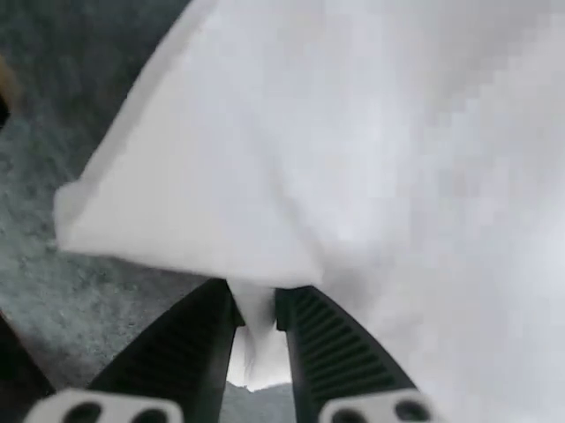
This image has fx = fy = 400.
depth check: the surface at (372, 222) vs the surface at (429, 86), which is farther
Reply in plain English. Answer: The surface at (372, 222).
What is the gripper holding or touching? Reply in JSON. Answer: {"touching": "white cloth"}
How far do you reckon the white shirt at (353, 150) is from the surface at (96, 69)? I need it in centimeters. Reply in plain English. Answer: That's roughly 8.0 cm.
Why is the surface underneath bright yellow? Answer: It isn't; it's dark grey.
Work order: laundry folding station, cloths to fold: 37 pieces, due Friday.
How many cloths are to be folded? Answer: The work order lists 37 pieces to fold.
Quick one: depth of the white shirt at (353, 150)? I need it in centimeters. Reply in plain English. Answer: The white shirt at (353, 150) sits about 12.5 cm away.
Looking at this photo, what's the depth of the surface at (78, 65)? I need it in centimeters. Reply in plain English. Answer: It's roughly 11.7 cm from the lens.
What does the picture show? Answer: A close-up from a gripper's camera shows its two black fingers at a piece of white cloth over a dark grey surface.
